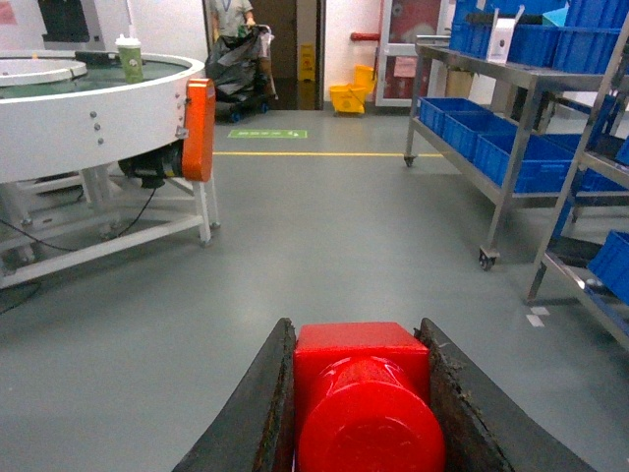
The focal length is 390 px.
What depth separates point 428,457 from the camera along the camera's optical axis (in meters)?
0.062

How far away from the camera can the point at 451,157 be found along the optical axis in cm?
229.8

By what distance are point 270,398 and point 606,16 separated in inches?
82.26

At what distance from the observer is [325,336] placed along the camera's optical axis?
0.091 metres

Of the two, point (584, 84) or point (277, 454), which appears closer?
point (277, 454)

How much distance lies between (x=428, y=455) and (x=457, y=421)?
1.3cm

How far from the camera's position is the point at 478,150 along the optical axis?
2063 millimetres

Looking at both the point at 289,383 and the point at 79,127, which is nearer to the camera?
the point at 289,383

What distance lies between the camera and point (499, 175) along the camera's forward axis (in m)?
1.862

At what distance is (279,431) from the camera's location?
7.2cm

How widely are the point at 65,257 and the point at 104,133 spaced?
0.624m

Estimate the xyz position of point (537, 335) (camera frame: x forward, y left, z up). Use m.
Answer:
(1.568, -0.869, -0.360)

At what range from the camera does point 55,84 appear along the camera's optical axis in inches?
65.03

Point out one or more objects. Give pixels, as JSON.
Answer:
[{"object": "person", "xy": [228, 15]}]

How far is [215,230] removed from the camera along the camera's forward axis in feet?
7.336

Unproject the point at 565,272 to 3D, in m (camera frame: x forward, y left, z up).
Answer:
(1.474, -0.925, -0.102)

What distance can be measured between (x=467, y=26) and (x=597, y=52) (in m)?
0.992
